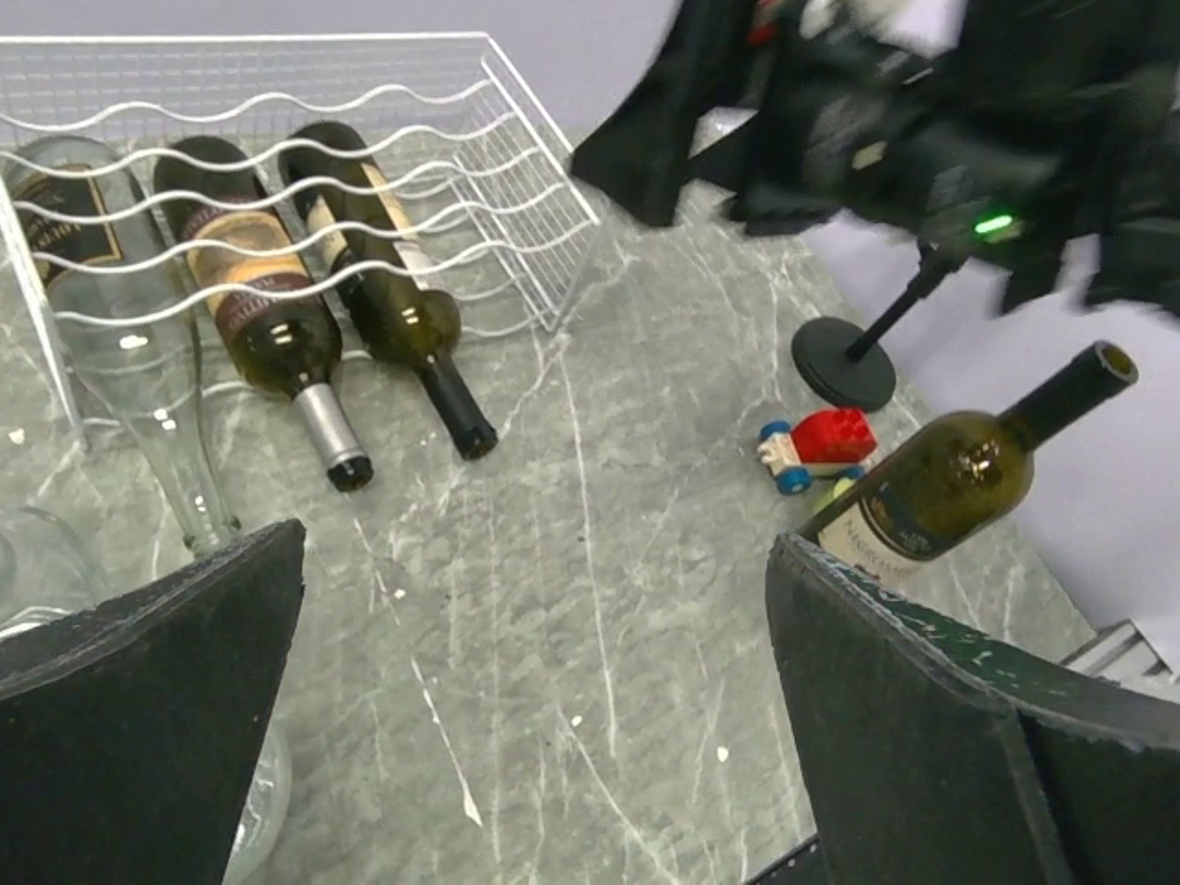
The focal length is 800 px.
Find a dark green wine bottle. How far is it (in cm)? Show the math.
Location: (944, 487)
Edge pixels: (945, 415), (1009, 511)
Size in the image = sqrt((1009 - 945)^2 + (511 - 415)^2) = 115 px
True size: about 7.0 cm
Depth = focal length * true size / size in the image = 800 * 7.0 / 115 = 48.7 cm
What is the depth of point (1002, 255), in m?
0.284
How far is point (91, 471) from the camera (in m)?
0.501
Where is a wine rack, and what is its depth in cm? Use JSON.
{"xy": [43, 91], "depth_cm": 49.6}
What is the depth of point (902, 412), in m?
0.811
